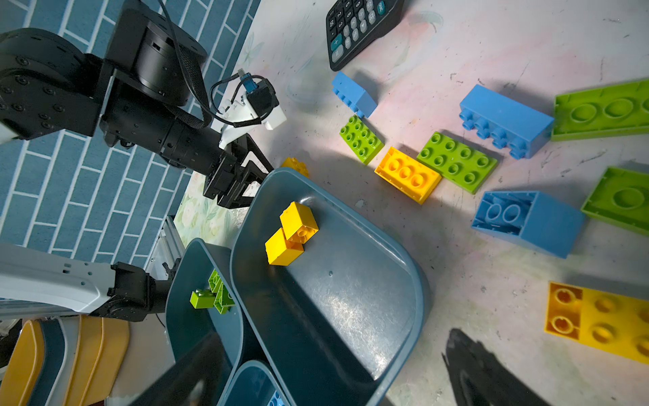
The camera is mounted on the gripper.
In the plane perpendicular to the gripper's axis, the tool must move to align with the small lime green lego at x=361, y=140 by 0.045 metres to the right and 0.034 metres up.
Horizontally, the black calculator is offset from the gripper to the right.
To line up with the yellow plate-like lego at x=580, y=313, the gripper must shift right.
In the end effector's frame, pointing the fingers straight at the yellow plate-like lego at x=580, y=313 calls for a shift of 0.158 metres to the right and 0.028 metres down.
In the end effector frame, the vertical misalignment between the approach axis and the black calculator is 0.168 metres up.
